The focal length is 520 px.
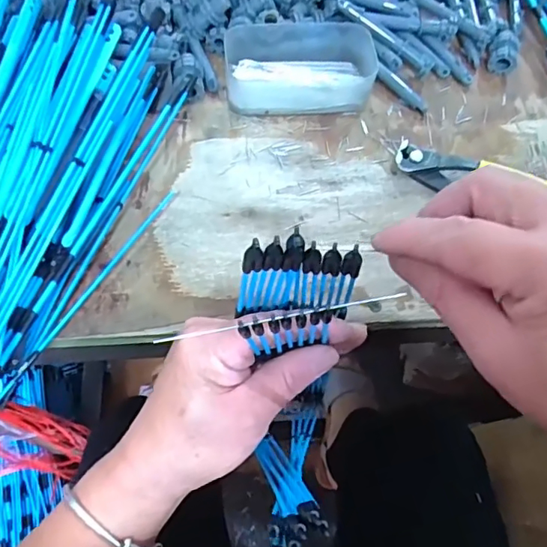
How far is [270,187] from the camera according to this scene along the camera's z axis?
394 mm

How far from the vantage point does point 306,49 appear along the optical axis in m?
0.449

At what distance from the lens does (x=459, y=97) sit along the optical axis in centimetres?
44.7

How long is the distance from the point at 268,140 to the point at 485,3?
0.270m

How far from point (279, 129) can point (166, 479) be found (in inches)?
11.14

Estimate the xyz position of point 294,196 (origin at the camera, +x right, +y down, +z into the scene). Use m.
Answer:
(0.016, -0.058, 0.392)

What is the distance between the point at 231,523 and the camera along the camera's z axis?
3.313 ft

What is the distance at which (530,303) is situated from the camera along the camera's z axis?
6.47 inches

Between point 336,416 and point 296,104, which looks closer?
point 296,104

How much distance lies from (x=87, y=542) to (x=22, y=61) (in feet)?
1.034

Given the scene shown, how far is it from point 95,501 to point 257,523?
0.865m

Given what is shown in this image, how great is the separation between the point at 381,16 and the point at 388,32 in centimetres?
1.6

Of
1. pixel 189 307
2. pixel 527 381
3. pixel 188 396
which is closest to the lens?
pixel 527 381

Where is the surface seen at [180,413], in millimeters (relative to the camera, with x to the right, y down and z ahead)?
(-41, 62, 231)

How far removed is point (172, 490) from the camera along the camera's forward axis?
24.3cm

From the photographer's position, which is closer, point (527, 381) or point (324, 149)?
point (527, 381)

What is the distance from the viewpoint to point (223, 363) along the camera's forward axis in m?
0.235

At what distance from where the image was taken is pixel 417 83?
1.491 ft

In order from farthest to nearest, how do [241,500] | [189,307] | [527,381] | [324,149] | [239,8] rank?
1. [241,500]
2. [239,8]
3. [324,149]
4. [189,307]
5. [527,381]

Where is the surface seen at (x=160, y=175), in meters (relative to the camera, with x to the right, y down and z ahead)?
(-0.085, -0.073, 0.391)

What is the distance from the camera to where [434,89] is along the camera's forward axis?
1.478 feet

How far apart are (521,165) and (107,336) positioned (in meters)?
0.344

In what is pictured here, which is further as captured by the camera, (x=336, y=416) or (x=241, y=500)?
(x=241, y=500)
